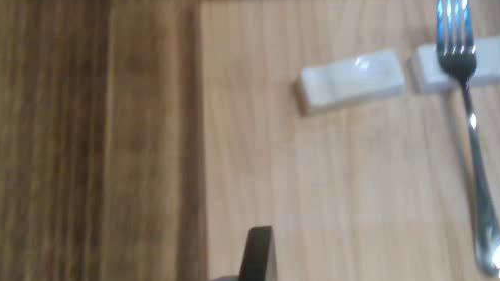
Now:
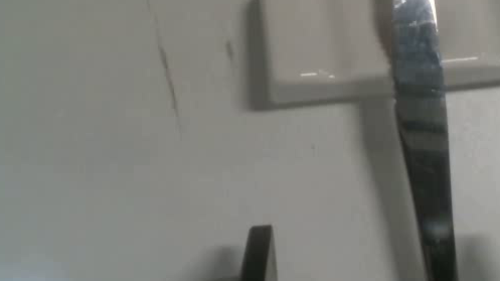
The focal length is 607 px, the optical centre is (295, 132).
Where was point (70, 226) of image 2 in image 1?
out of view
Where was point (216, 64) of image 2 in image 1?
out of view
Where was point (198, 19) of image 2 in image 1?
out of view
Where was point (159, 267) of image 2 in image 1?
out of view
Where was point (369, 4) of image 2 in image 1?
out of view
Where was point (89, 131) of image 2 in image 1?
out of view
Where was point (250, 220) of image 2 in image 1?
out of view
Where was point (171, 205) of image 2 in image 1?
out of view
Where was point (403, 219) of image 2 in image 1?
out of view
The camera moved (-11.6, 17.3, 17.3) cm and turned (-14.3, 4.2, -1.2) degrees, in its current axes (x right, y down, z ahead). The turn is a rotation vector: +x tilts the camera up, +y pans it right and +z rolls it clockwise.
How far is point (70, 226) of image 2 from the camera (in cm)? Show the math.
Same point in image 1: out of view, so can't triangulate
Estimated depth: about 19.6 cm
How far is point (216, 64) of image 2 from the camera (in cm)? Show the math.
Same point in image 1: out of view, so can't triangulate
Estimated depth: about 21.1 cm
